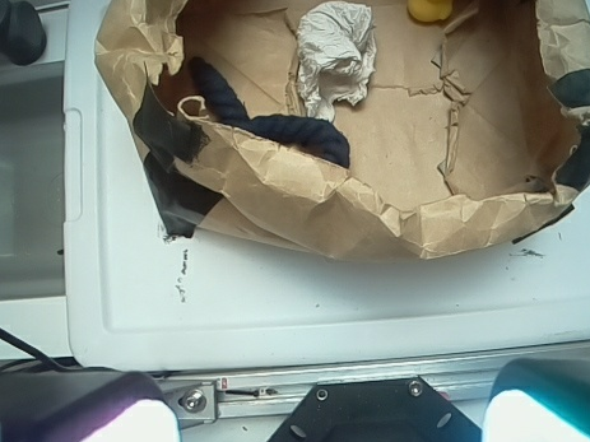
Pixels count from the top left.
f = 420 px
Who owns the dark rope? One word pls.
Unknown
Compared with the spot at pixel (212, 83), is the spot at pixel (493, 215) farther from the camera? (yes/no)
no
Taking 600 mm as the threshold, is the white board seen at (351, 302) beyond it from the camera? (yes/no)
no
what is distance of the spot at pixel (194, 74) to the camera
The depth is 296 mm.
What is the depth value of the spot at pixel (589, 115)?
About 178 mm.
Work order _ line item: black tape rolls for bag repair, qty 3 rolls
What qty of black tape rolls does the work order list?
3 rolls
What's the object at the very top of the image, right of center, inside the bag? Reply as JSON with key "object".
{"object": "small rounded yellow item, partly cut off by the frame"}
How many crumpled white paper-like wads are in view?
There is one crumpled white wad.
